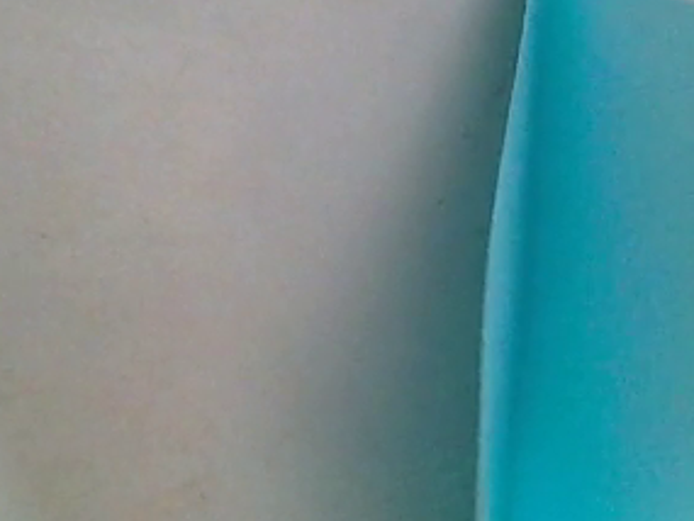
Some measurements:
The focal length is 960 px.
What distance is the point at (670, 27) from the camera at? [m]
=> Around 0.137 m.
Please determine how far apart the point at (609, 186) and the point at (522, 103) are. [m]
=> Close to 0.020 m.
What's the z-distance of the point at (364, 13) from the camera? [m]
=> Around 0.127 m.
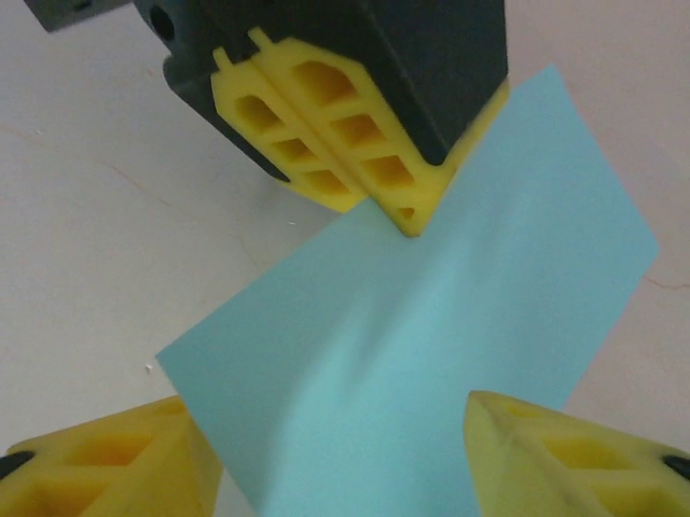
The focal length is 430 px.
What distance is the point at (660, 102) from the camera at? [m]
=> Around 0.247 m.
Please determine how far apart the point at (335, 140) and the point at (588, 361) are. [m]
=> Close to 0.133 m.
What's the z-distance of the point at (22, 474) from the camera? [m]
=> Around 0.059 m.
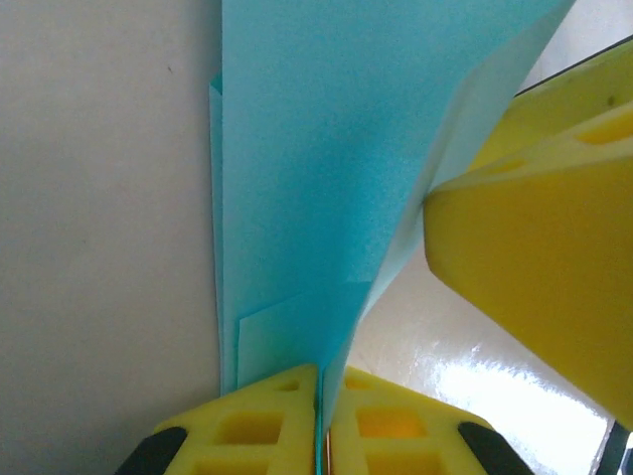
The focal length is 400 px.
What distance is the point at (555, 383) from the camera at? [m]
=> Around 0.200 m.
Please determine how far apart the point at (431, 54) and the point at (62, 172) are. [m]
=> Close to 0.099 m.
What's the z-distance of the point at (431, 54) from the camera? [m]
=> Around 0.114 m.
